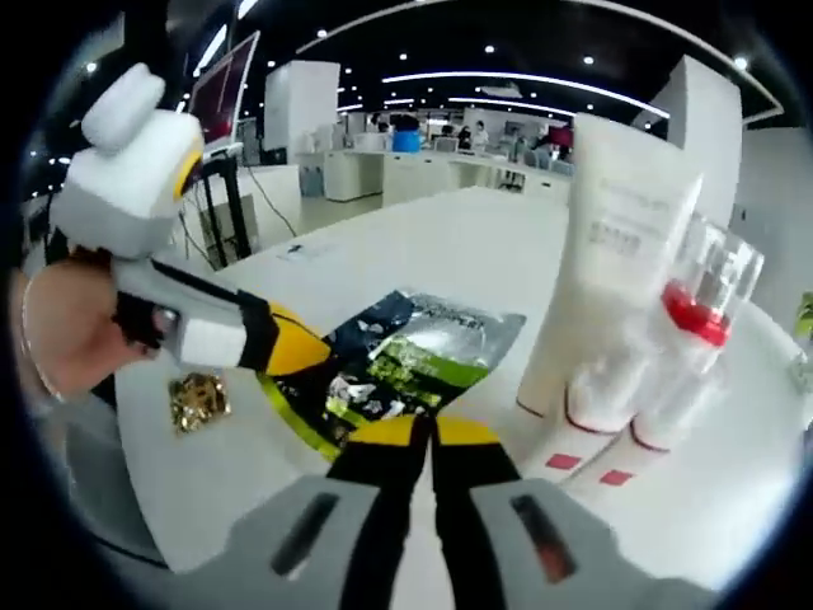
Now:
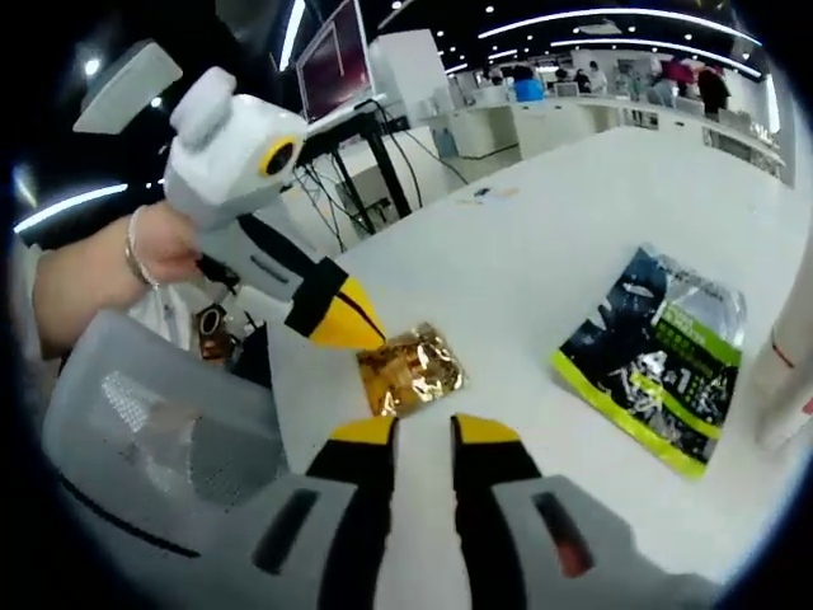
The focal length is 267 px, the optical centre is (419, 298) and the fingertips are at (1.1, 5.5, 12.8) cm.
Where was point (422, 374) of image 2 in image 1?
[204, 402]
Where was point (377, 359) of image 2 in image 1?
[181, 388]
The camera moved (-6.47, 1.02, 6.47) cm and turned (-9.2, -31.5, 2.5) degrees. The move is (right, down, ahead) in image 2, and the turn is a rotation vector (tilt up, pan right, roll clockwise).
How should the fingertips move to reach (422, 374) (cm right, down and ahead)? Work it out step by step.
Match in image 1: (204, 402)
Lens distortion: too large to triangulate
Estimated depth ≈ 16.2 cm
Right of the camera = (x − centre x) × depth ÷ focal length = (422 − 419) × 16.2 ÷ 267 = 0.2 cm
Down from the camera = (y − centre y) × depth ÷ focal length = (374 − 298) × 16.2 ÷ 267 = 4.6 cm
Offset = (right, down, depth) − fingertips = (0.2, 4.6, 16.2) − (1.1, 5.5, 12.8) = (-0.9, -0.9, 3.4) cm
Would closing now pinch that exact spot? no
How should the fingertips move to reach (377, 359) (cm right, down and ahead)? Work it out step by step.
Match in image 1: (181, 388)
Lens distortion: too large to triangulate
Estimated depth ≈ 18.3 cm
Right of the camera = (x − centre x) × depth ÷ focal length = (377 − 419) × 18.3 ÷ 267 = -2.9 cm
Down from the camera = (y − centre y) × depth ÷ focal length = (359 − 298) × 18.3 ÷ 267 = 4.2 cm
Offset = (right, down, depth) − fingertips = (-2.9, 4.2, 18.3) − (1.1, 5.5, 12.8) = (-4.0, -1.3, 5.5) cm
Would closing now pinch that exact spot? no
